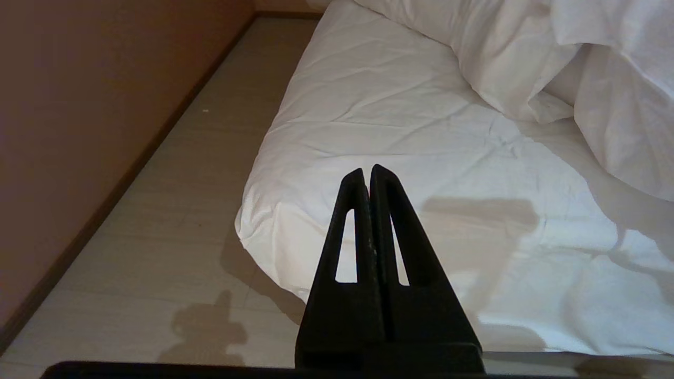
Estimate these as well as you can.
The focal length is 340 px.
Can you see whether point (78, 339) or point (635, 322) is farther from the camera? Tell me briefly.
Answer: Depth comparison of point (78, 339) and point (635, 322): the farther is point (78, 339).
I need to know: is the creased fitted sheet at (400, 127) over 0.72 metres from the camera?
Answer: Nope.
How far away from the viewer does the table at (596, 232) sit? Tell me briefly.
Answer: I can't find the table in this picture.
